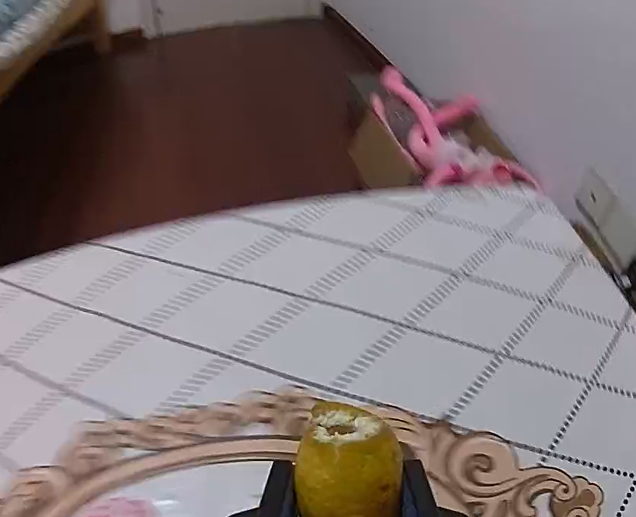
Input: Need to know if the point at column 203, row 304 is further from the camera than the point at column 634, row 281.
Output: no
Input: Is the point at column 7, row 288 less than 10 cm away from where the picture was taken?
Output: no
Input: which of the point at column 457, row 181 and the point at column 417, row 225 does the camera see from farther away
Reply in plain English.
Output: It would be the point at column 457, row 181.
Input: How much is the distance from the point at column 417, row 225 to the point at column 634, row 281 (centimetres)? Reply in plain English.
Output: They're about 42.1 cm apart.
Input: The point at column 450, row 222 — depth (centimetres)? Reply in plain English.
Output: 34.3 cm.
